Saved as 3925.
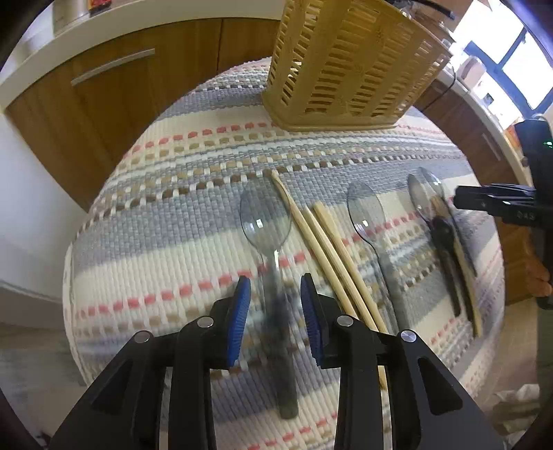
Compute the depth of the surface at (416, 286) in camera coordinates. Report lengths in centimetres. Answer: 15.8
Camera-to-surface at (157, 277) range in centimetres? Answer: 11.8
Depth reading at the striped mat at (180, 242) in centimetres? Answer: 12.9
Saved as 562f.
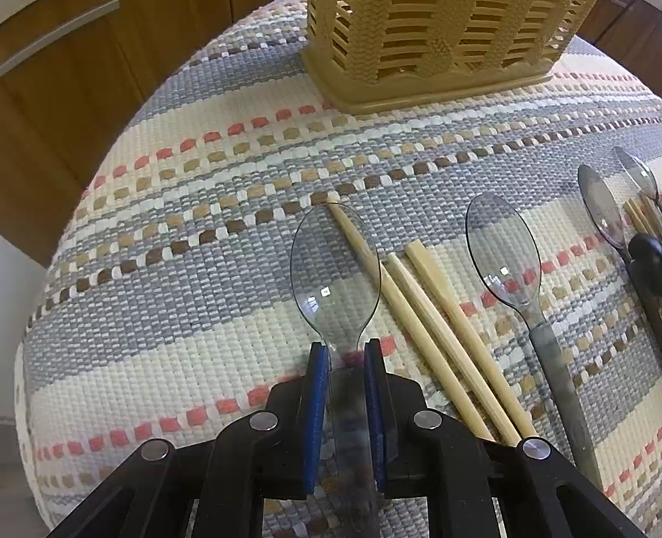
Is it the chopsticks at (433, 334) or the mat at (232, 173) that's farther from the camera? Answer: mat
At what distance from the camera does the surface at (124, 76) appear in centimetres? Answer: 27.8
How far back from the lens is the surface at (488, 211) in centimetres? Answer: 15.7
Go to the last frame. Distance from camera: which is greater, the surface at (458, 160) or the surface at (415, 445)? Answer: surface at (458, 160)
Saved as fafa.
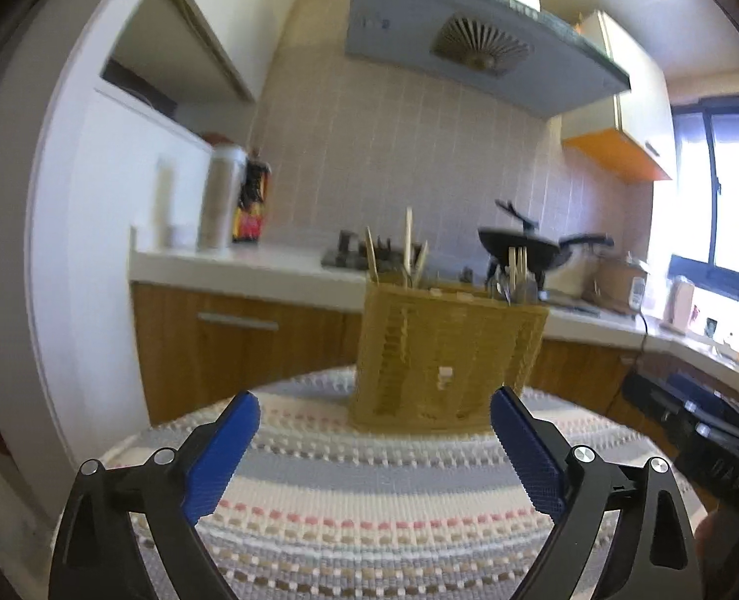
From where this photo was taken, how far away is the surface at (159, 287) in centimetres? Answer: 43.3
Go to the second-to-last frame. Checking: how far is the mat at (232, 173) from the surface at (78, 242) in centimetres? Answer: 8.6
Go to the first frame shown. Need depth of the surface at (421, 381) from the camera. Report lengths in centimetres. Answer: 3.9
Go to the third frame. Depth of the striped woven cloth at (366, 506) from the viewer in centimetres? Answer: 18.8
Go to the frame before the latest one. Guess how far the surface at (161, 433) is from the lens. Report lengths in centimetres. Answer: 11.7
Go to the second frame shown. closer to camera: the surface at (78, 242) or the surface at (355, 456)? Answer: surface at (355, 456)
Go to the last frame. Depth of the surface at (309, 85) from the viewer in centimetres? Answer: 88.7
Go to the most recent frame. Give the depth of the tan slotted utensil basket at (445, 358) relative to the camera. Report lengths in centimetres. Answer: 26.5
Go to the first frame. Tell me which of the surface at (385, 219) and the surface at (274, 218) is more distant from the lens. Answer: surface at (385, 219)
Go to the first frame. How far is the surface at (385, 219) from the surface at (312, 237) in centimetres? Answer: 7.9
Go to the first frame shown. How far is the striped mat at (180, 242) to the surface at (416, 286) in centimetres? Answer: 19.7
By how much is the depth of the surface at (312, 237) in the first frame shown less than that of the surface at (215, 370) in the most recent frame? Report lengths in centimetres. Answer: 33.8
